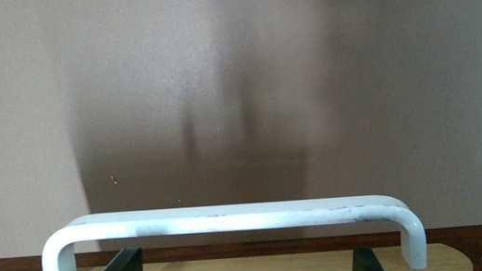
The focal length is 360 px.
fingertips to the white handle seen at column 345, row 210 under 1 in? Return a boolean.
False

